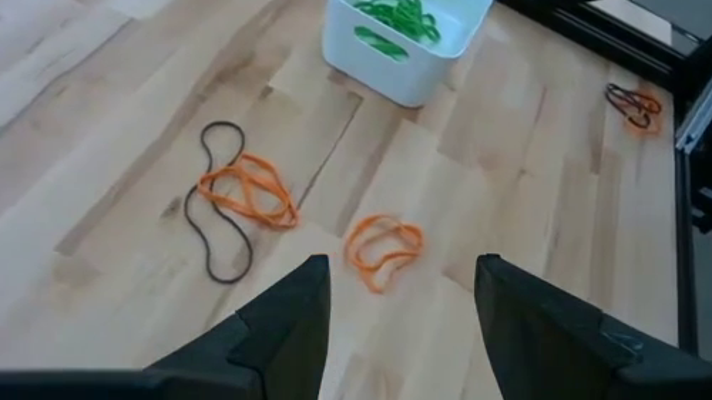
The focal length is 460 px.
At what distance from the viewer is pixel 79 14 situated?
427mm

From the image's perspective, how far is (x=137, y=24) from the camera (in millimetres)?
438

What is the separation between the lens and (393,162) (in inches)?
17.16

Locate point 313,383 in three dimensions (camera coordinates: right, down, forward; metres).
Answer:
(-0.008, 0.035, 0.088)

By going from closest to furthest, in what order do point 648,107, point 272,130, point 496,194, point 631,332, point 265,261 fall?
point 631,332 → point 265,261 → point 272,130 → point 496,194 → point 648,107

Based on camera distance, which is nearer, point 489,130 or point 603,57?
point 489,130

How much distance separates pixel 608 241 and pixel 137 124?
0.455m

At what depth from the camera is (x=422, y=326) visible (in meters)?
0.362

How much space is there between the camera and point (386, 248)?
38.9 cm

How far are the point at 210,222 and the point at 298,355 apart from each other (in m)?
0.302

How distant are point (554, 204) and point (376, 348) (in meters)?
0.245

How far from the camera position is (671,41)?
663mm

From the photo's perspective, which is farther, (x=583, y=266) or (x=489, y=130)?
(x=489, y=130)

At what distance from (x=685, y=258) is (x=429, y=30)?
1.213 feet

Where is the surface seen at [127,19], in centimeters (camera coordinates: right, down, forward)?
(-21.8, -17.3, 43.9)

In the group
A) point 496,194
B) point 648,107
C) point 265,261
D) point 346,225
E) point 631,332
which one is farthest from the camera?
point 648,107

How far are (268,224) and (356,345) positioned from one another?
0.117 m

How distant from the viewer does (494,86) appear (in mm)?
532

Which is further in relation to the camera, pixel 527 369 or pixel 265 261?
pixel 265 261

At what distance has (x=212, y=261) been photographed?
346 mm

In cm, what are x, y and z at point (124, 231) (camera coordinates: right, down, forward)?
(-17.0, 2.3, 34.0)

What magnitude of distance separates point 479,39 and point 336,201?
0.314m

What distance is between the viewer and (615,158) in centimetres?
52.4
